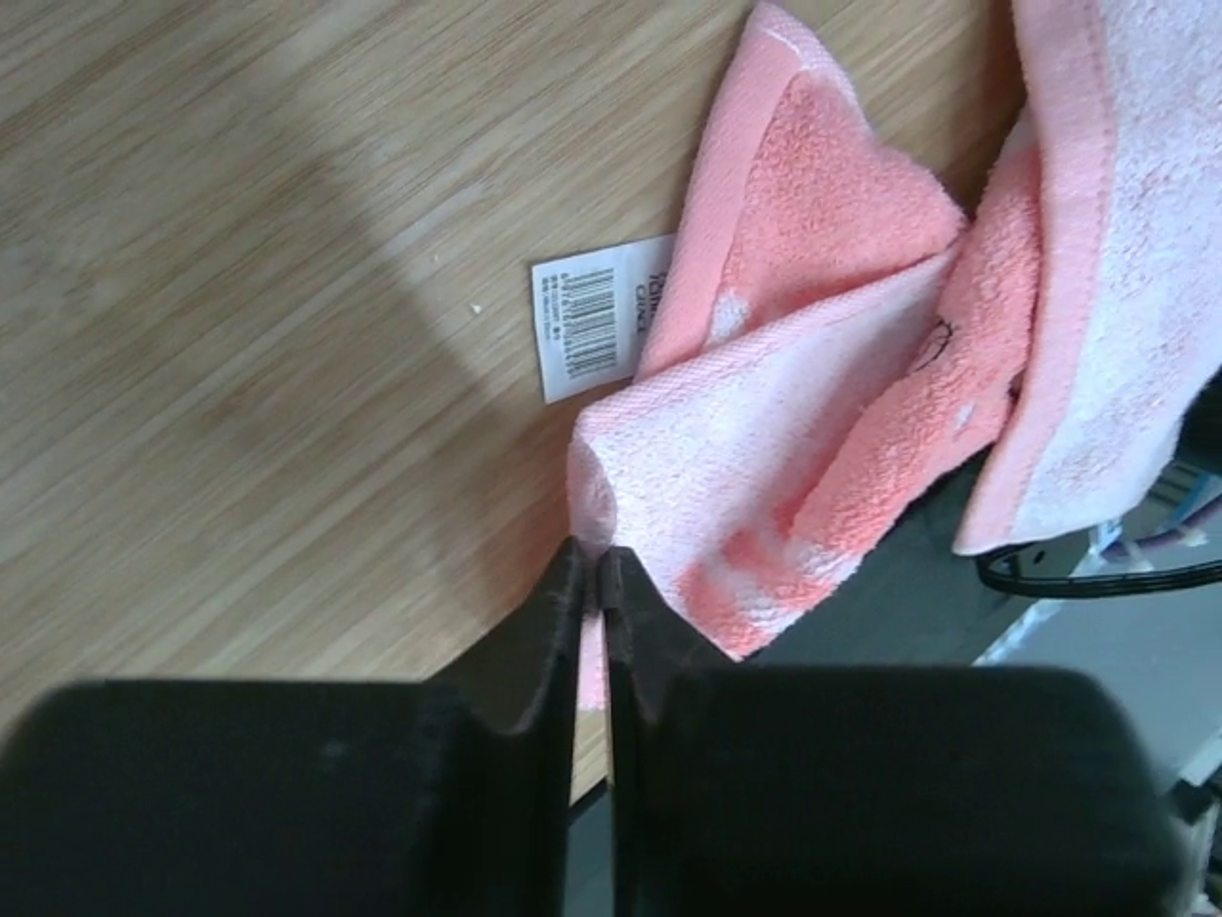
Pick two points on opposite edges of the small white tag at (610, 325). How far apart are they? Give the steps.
Real size ≈ 3.0 cm
Opposite edges: (595, 252), (622, 379)
Size in the image = √((622 - 595)² + (379 - 252)²) = 130 px
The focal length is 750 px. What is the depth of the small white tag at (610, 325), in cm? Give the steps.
Distance = focal length × real size / size in the image = 750 × 3.0 / 130 = 17.3 cm
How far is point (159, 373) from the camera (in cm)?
12.5
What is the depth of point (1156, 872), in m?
0.029
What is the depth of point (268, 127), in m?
0.118
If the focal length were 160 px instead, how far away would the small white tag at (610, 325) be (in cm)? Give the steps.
Distance = focal length × real size / size in the image = 160 × 3.0 / 130 = 3.7 cm
